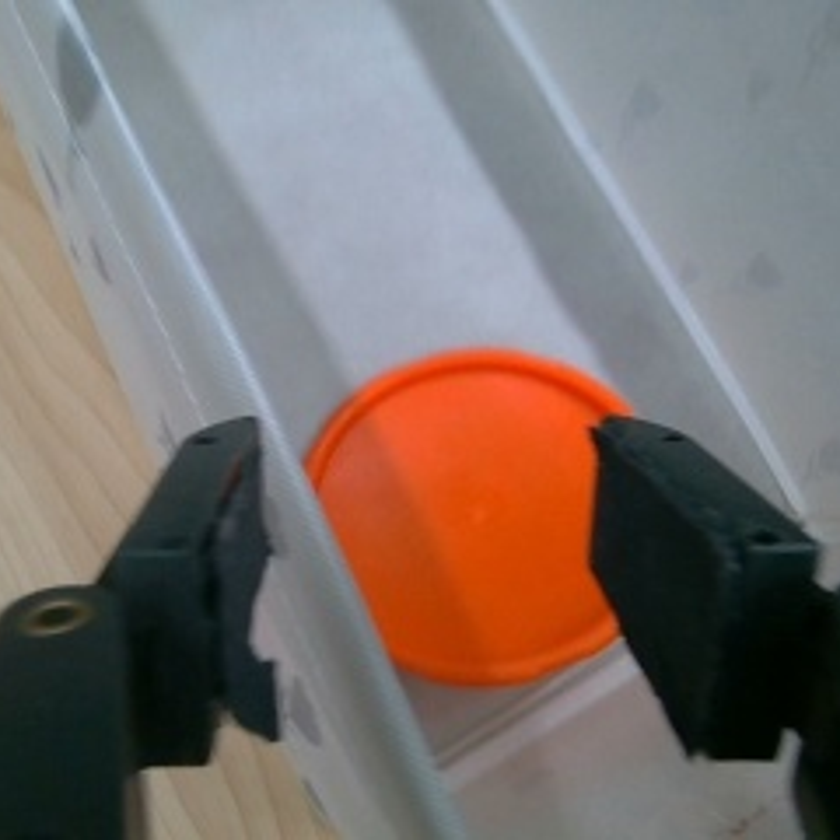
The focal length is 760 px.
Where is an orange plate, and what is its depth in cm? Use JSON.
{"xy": [442, 519], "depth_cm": 32.2}
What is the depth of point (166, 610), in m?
0.07
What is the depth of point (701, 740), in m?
0.08
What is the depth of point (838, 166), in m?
0.30
